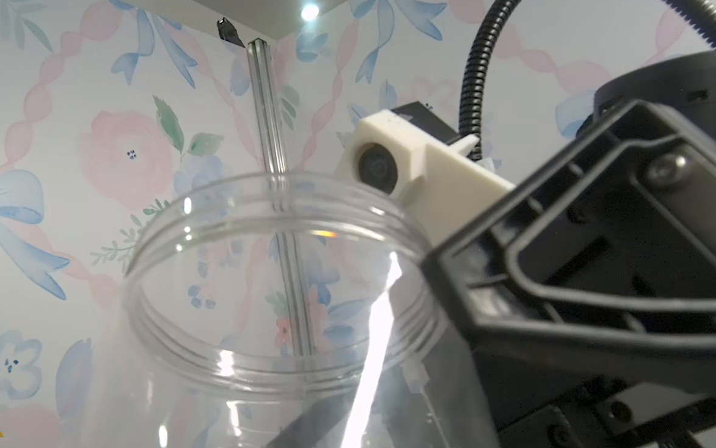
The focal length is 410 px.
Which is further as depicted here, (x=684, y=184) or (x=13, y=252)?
(x=13, y=252)

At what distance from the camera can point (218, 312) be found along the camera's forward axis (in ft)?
0.24

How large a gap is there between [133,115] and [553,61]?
604 mm

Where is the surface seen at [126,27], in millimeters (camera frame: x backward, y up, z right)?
(-599, 278, -354)

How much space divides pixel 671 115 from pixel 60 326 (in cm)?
56.4

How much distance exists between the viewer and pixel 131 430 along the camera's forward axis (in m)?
0.06

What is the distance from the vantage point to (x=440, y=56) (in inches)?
27.68

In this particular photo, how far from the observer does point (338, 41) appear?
0.78 metres

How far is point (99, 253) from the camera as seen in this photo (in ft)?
1.64

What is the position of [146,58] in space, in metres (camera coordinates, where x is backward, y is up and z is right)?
(-0.623, 0.242, -0.335)

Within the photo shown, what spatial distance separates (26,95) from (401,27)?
56.2cm

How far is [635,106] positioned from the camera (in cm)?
10.6

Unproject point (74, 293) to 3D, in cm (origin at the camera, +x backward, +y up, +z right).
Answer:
(-46.3, -8.2, -35.9)

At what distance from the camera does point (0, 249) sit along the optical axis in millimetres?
402

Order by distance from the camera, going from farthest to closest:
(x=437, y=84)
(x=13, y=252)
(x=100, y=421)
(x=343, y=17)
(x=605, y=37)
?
(x=343, y=17)
(x=437, y=84)
(x=605, y=37)
(x=13, y=252)
(x=100, y=421)

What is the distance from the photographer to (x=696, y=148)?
3.99 inches

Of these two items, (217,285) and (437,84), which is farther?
(437,84)

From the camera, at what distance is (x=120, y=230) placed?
532 millimetres

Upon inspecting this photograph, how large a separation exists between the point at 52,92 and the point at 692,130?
2.020ft

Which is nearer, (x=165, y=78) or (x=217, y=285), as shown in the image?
(x=217, y=285)

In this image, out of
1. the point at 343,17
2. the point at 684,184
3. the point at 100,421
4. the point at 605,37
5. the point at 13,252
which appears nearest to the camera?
the point at 100,421

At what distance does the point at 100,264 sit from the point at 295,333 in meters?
0.54

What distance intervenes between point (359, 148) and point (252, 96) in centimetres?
72.3
